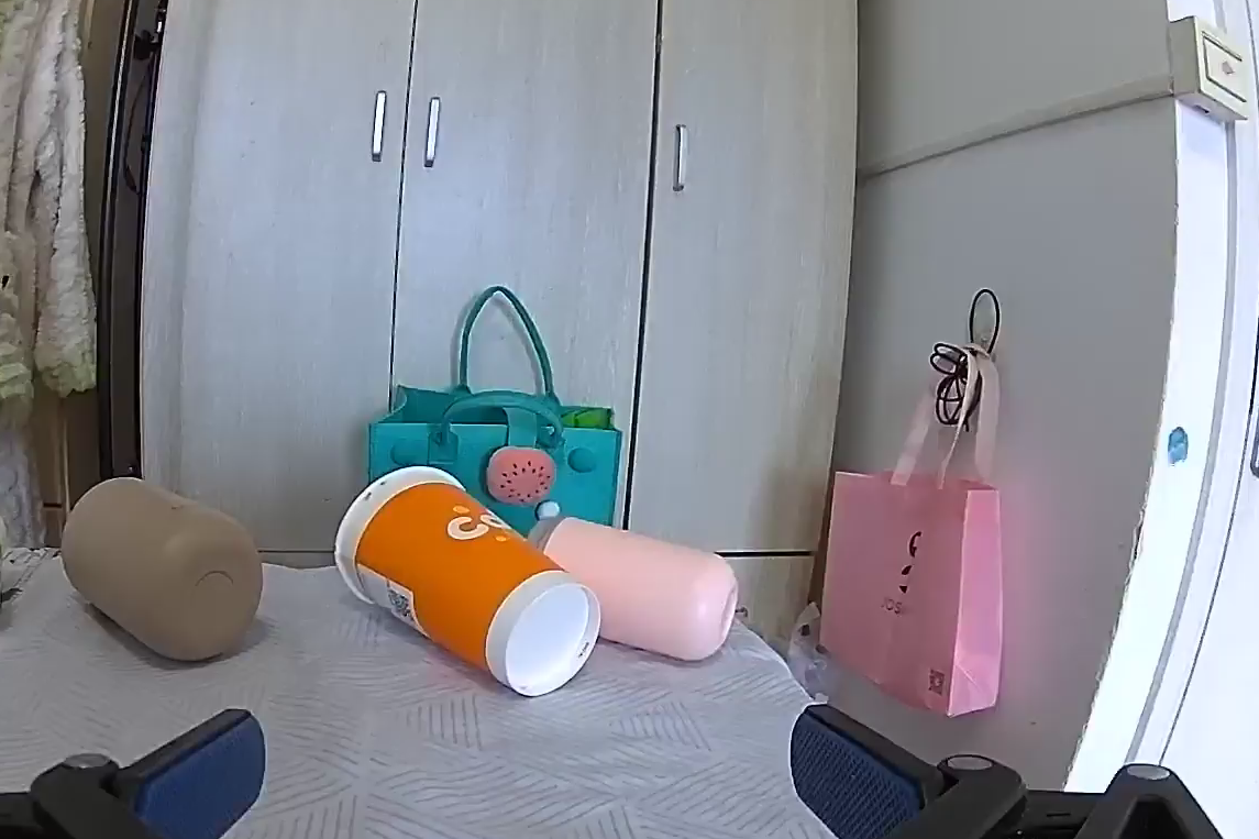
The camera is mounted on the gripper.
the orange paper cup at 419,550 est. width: 70 millimeters
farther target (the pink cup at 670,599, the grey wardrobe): the grey wardrobe
